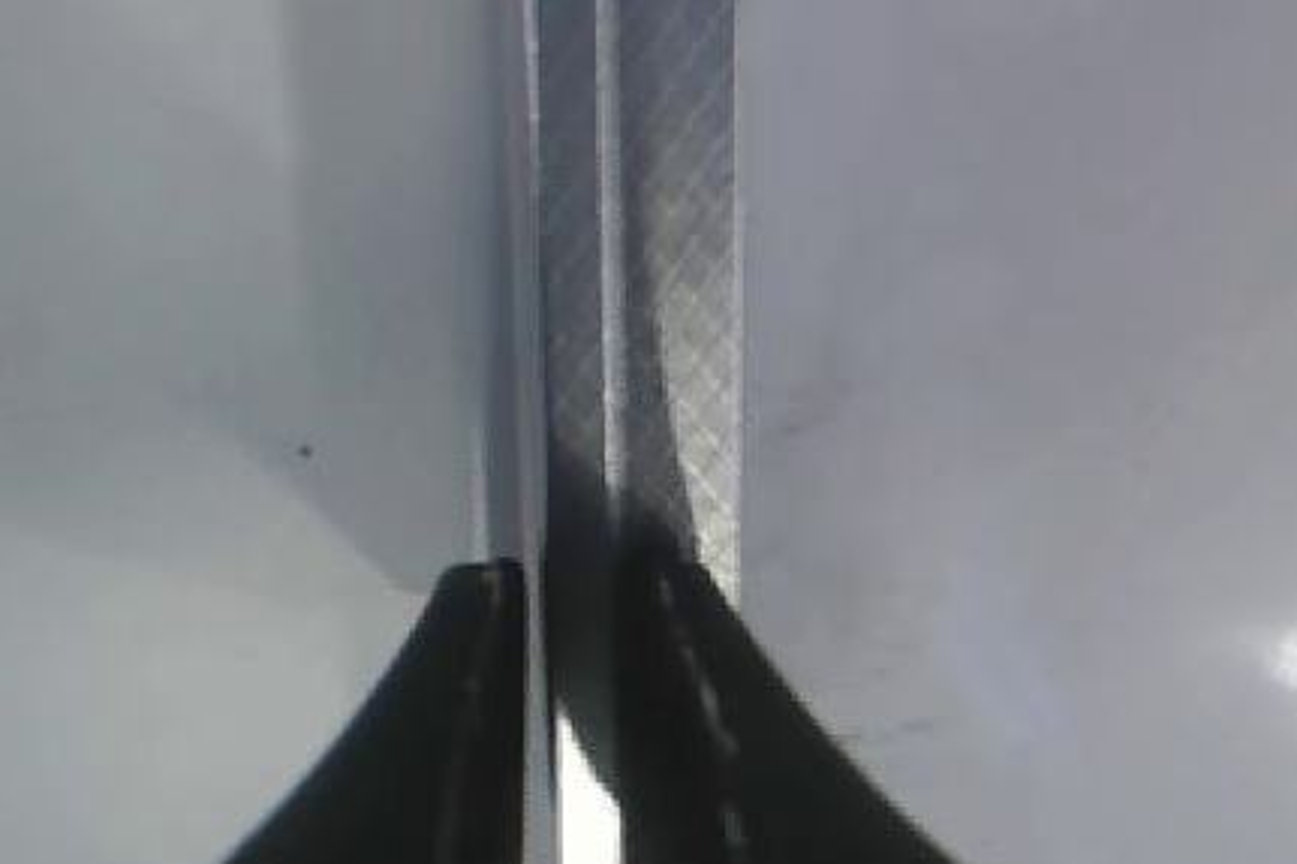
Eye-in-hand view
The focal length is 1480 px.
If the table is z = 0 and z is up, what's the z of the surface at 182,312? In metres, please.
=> 0.000 meters
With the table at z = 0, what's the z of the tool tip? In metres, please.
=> 0.018 meters
